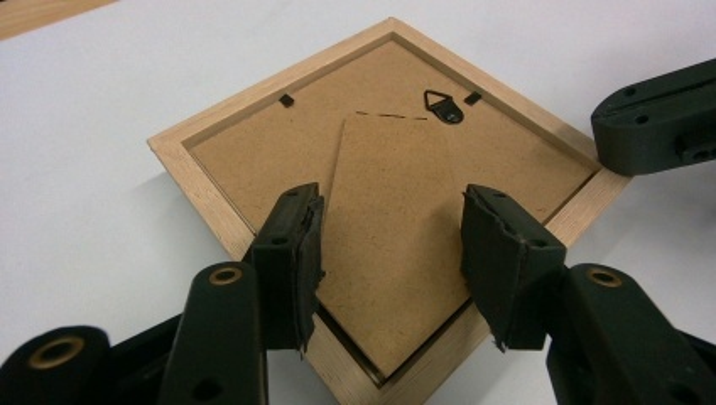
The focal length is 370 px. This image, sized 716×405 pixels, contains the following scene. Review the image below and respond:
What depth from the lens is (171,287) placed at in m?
0.130

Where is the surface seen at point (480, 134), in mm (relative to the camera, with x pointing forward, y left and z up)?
(135, -45, 25)

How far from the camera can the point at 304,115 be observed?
0.140 metres

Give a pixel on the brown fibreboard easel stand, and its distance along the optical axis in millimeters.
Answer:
(390, 245), 104 millimeters

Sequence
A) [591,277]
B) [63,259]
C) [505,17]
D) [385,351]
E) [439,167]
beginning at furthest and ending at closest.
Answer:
[505,17]
[63,259]
[439,167]
[385,351]
[591,277]

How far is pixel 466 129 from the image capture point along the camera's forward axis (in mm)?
136

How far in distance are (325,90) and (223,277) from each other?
10.0 centimetres

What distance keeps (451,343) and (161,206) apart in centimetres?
12.3

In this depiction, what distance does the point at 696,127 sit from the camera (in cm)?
9.8

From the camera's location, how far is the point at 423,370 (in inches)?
3.48

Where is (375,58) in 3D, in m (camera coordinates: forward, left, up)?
(0.158, -0.008, 0.062)

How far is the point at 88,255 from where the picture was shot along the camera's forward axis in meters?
0.137

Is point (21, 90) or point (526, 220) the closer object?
point (526, 220)

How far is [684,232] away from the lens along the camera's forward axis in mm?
143

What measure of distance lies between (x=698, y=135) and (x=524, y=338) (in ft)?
0.259

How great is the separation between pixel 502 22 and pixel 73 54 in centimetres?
24.8

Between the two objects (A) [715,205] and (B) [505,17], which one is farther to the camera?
(B) [505,17]

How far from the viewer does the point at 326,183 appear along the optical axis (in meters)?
0.122
